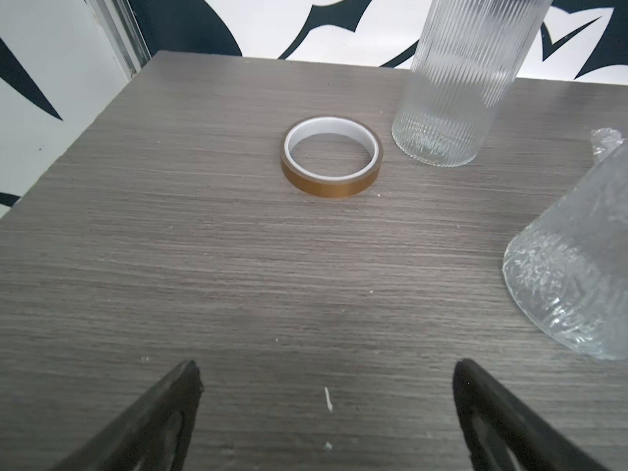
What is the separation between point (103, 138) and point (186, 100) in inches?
3.58

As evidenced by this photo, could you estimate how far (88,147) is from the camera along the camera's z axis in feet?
0.823

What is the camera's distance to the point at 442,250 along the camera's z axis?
19.3cm

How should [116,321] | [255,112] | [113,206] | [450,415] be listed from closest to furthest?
[450,415] < [116,321] < [113,206] < [255,112]

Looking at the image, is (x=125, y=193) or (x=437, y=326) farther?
(x=125, y=193)

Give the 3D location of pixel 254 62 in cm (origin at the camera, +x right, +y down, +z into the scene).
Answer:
(-8.2, -22.2, 35.9)

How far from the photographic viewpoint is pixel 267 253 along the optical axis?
0.186m

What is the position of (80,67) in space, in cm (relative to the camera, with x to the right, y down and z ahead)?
(-27.5, -18.6, 31.4)

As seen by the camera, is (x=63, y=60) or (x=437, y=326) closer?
(x=437, y=326)

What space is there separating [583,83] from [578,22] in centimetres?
7.9

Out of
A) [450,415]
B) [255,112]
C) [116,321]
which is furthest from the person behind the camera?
[255,112]

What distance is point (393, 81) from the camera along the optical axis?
0.342 m

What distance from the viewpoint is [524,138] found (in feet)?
0.909

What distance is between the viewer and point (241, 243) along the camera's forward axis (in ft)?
0.626

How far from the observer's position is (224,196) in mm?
216

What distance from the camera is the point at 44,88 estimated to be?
0.283 metres

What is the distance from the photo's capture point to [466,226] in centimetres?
20.5

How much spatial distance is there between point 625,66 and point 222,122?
1.891 feet

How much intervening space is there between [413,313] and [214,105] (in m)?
0.282

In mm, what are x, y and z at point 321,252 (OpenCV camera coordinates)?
(6, 11, 188)

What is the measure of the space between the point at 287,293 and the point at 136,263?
4.06 inches

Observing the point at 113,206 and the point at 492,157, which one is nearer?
the point at 113,206

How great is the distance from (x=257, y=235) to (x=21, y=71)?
0.299 meters
